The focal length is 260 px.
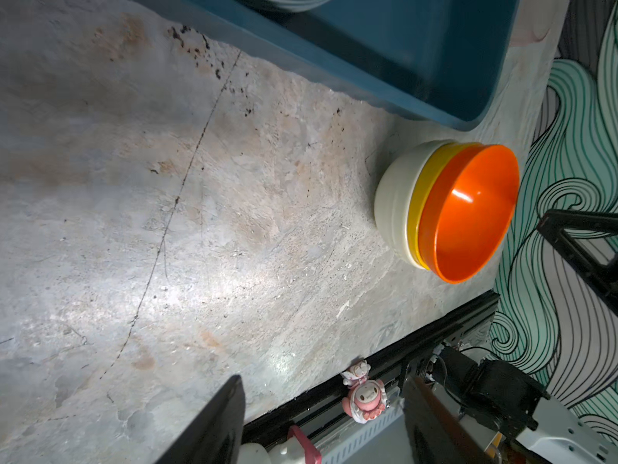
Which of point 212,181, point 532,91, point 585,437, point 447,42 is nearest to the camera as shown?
point 212,181

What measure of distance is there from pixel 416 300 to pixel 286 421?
0.236m

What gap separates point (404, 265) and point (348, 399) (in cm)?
16.9

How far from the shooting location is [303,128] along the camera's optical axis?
0.684 feet

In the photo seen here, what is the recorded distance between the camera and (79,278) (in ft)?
0.497

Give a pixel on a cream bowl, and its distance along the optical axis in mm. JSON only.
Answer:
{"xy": [394, 201], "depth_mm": 221}

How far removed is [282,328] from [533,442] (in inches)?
13.70

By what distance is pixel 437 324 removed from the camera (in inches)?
18.57

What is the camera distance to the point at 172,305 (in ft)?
0.599

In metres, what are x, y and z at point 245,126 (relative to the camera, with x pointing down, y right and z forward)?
(-0.067, -0.043, 0.183)

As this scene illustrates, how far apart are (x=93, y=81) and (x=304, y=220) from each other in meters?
0.151

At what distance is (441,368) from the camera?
41.2 cm

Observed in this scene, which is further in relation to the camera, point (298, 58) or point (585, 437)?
point (585, 437)

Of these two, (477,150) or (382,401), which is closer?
(477,150)

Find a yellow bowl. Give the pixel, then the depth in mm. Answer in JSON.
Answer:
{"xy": [426, 188], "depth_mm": 199}

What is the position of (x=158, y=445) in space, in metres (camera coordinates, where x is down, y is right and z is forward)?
(0.151, -0.113, 0.200)

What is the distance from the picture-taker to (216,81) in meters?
0.167

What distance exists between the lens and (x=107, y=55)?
5.43 inches

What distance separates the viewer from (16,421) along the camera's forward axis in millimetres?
149
